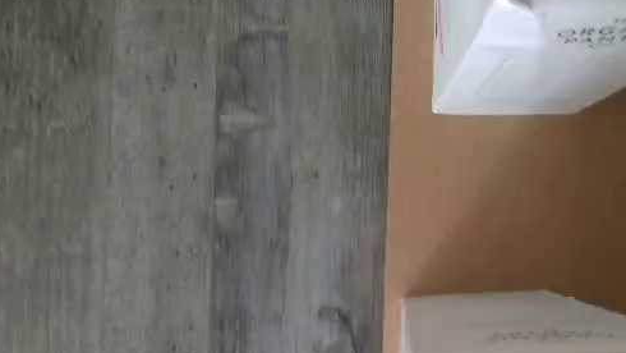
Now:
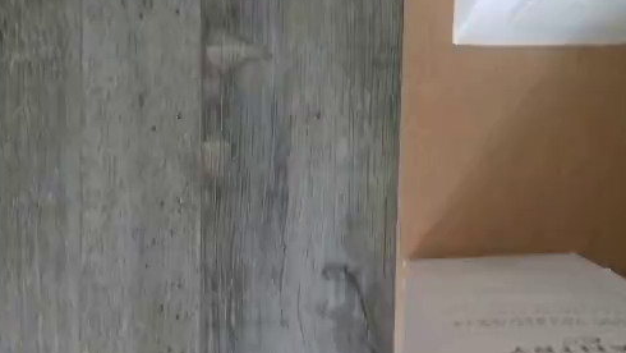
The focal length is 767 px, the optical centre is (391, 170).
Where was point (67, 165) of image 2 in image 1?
[93, 219]
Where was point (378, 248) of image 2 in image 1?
[368, 293]
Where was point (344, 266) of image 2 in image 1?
[337, 308]
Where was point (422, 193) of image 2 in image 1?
[407, 240]
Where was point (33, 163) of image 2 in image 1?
[64, 217]
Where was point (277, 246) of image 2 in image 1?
[279, 291]
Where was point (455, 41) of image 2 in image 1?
[434, 110]
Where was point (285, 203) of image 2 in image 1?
[286, 253]
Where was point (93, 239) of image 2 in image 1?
[115, 285]
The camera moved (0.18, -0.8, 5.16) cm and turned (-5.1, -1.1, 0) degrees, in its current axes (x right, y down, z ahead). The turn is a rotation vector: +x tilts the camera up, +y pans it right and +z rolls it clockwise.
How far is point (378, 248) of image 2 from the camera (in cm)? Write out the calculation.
Same point in image 1: (368, 293)
Lens distortion: small
With the camera's turn undone = (368, 293) rotated by (5.1, 1.1, 0) degrees = (383, 224)
Parallax in y = 224 - 248 = -24 px
Pixels from centre = 224 - 170 = 54 px
Depth = (focal length * move down - pixels from centre * move ahead) / parallax = (767 * (-0.8) - 54 * 5.16) / (-24) = (-613.6 - 278.64) / (-24) = -892.24 / (-24) = 37.2 cm
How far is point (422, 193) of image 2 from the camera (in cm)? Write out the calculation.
Same point in image 1: (407, 240)
Lens distortion: small
With the camera's turn undone = (407, 240) rotated by (5.1, 1.1, 0) degrees = (422, 172)
Parallax in y = 172 - 193 = -21 px
Pixels from centre = 172 - 170 = 2 px
Depth = (focal length * move down - pixels from centre * move ahead) / parallax = (767 * (-0.8) - 2 * 5.16) / (-21) = (-613.6 - 10.32) / (-21) = -623.92 / (-21) = 29.7 cm
